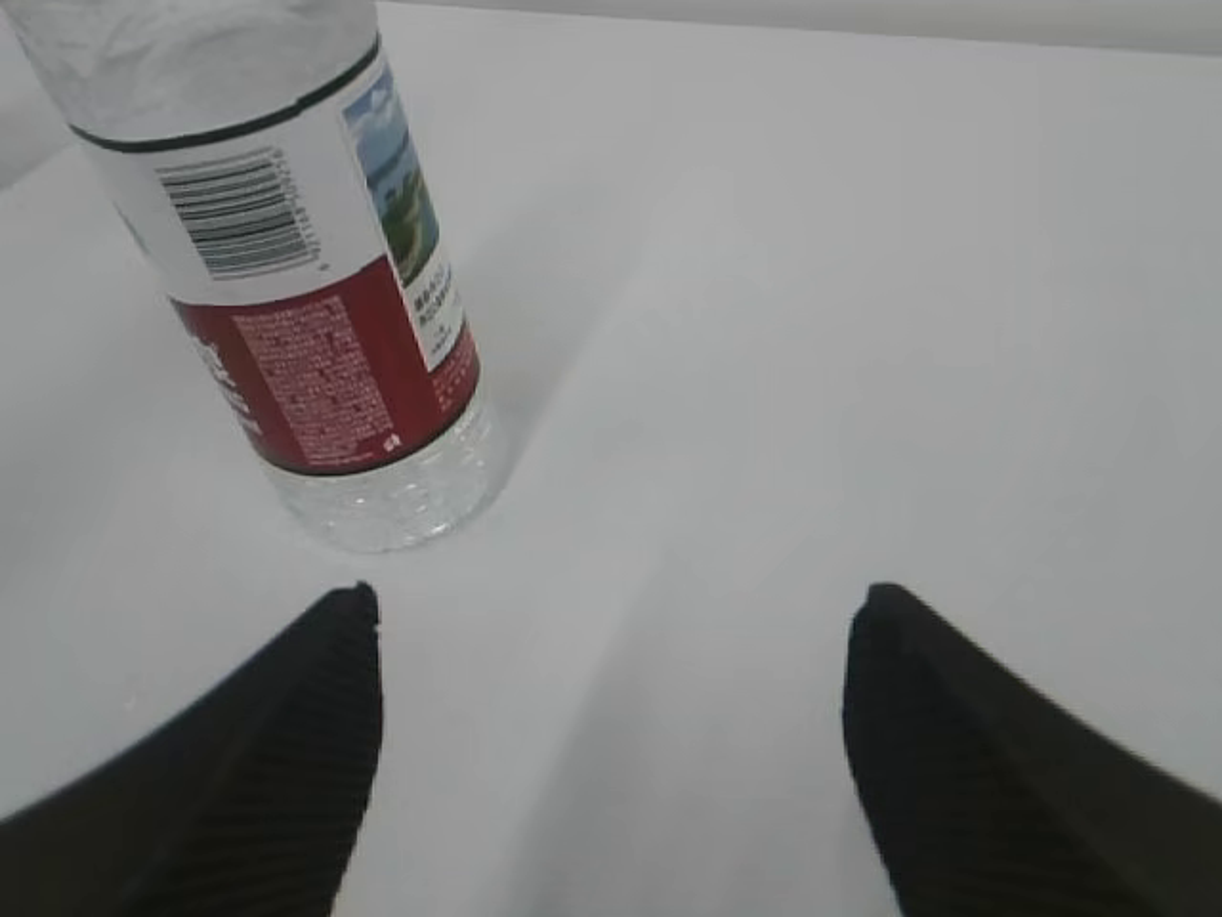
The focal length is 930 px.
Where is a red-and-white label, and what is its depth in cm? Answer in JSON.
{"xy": [291, 237], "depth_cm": 18.1}
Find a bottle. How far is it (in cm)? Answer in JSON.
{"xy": [239, 125], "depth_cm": 16.6}
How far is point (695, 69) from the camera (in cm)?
43.8
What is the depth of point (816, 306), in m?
0.303
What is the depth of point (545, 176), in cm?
38.6
